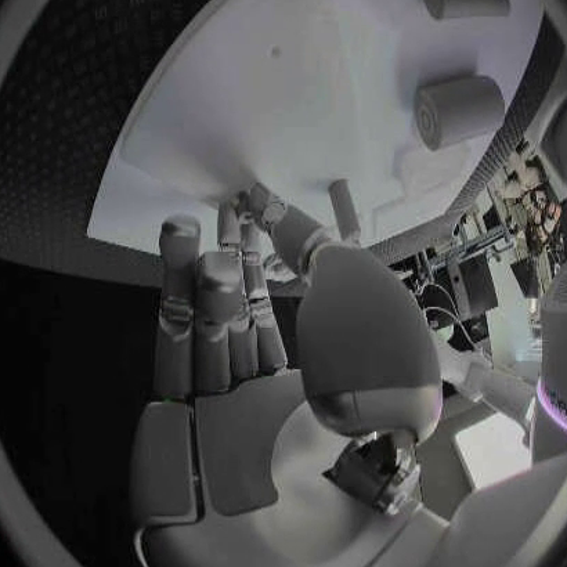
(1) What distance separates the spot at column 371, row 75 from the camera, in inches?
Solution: 2.6 inches
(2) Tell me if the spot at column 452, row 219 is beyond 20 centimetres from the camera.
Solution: Yep
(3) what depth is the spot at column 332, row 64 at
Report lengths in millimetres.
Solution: 62 millimetres
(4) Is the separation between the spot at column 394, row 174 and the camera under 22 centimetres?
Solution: Yep
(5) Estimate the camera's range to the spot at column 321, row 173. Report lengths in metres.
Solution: 0.128 metres
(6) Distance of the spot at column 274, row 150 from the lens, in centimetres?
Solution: 9.9 centimetres
